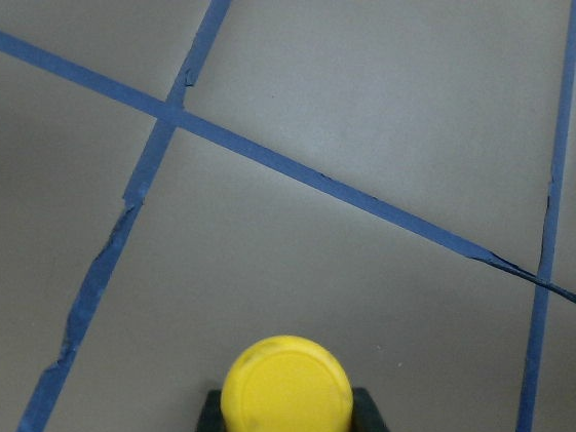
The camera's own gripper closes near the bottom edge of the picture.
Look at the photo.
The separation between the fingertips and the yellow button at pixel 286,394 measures 0.024 m.
